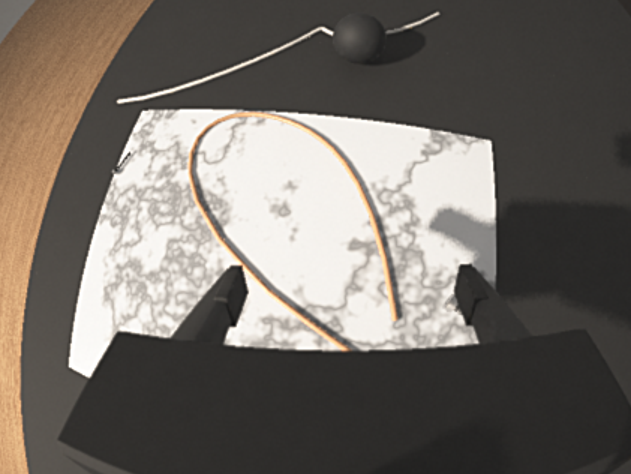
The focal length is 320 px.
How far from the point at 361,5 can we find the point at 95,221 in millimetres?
416

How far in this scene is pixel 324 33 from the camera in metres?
0.33

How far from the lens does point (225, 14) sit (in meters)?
0.37

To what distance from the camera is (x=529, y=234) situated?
24.2 cm

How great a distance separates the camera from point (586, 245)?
0.759 feet

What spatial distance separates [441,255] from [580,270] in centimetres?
14.7

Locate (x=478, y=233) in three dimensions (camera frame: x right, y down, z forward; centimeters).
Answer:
(13.6, -0.3, 24.5)

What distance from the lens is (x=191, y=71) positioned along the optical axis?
0.34 metres

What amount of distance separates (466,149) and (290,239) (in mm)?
182

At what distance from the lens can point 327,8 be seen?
1.148ft

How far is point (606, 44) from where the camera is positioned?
1.026ft

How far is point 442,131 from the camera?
0.28 m

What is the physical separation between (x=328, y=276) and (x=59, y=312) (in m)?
0.29

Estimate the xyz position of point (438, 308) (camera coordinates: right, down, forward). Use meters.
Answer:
(0.094, 0.056, 0.232)

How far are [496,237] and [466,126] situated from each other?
0.379 feet

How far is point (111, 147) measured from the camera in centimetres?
31.4

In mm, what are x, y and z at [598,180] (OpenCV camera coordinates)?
(305, -60, 248)

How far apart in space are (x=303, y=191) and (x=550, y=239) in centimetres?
23.0
